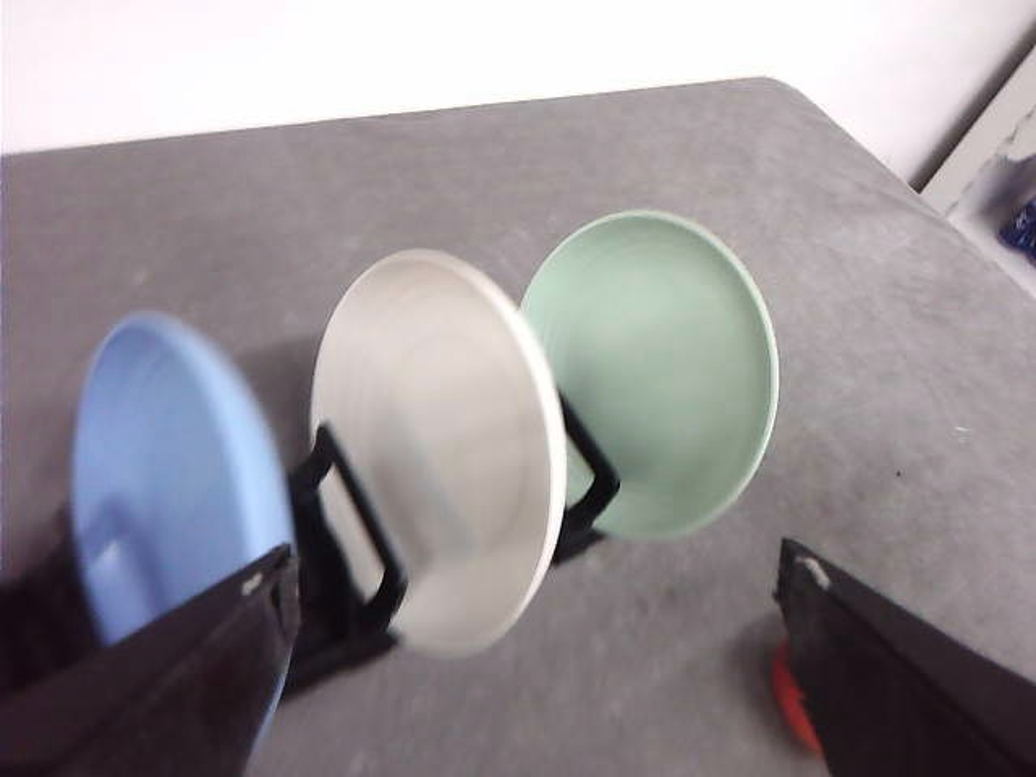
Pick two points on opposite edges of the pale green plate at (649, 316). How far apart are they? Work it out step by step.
Real span ≈ 19.5 cm
Edge pixels: (613, 216), (713, 517)
Span in pixels = √((713 − 613)² + (517 − 216)²) = 317 px
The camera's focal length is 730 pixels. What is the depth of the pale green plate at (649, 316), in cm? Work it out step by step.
Depth = focal length × real span / span in pixels = 730 × 19.5 / 317 = 44.9 cm
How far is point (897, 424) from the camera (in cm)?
65.7
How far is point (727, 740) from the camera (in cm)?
44.6
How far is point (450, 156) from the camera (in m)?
0.726
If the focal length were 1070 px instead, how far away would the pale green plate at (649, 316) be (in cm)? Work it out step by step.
Depth = focal length × real span / span in pixels = 1070 × 19.5 / 317 = 65.8 cm
